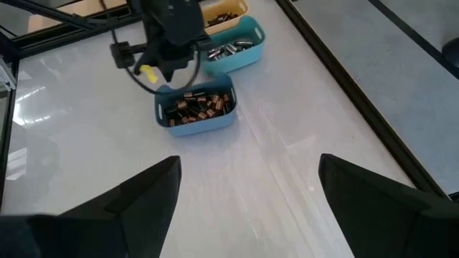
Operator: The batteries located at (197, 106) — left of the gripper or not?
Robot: yes
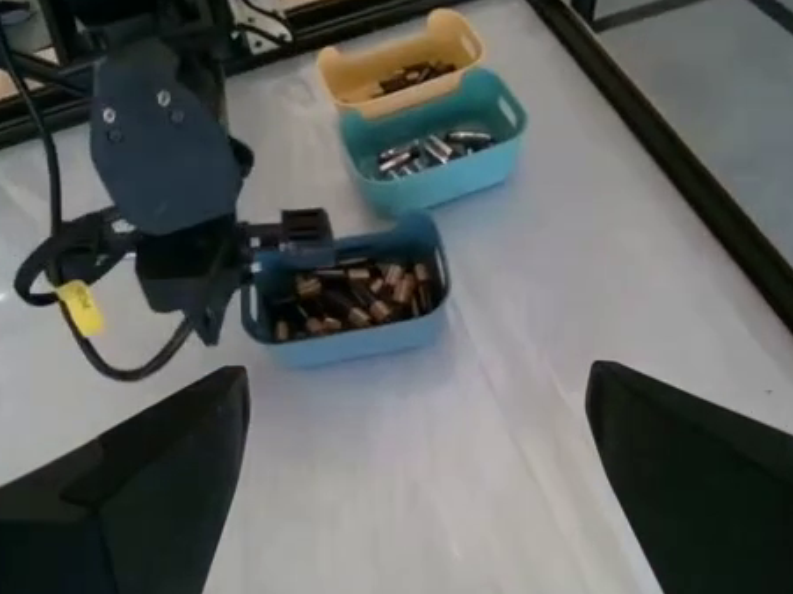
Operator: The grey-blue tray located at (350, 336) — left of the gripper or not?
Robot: yes
